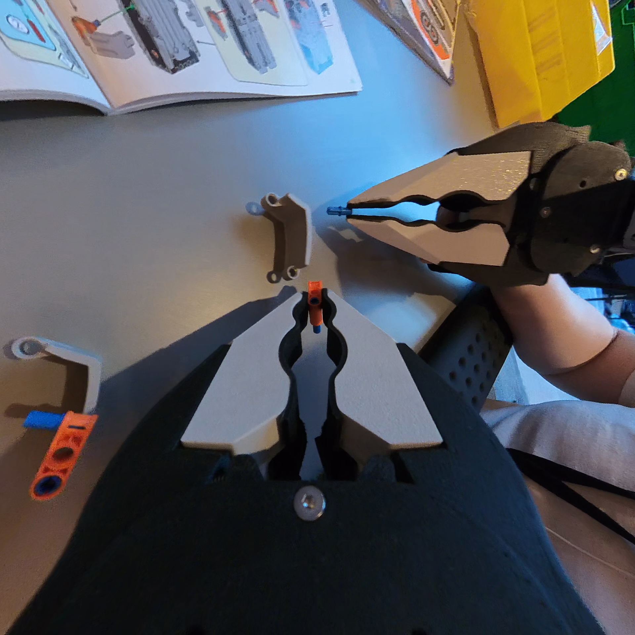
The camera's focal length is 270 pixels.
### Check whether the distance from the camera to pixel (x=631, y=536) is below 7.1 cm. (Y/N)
N

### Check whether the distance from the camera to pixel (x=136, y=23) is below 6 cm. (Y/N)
N

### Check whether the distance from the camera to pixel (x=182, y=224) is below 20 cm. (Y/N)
Y

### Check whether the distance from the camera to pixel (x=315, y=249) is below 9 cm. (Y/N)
N

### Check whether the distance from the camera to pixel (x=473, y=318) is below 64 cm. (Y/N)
Y

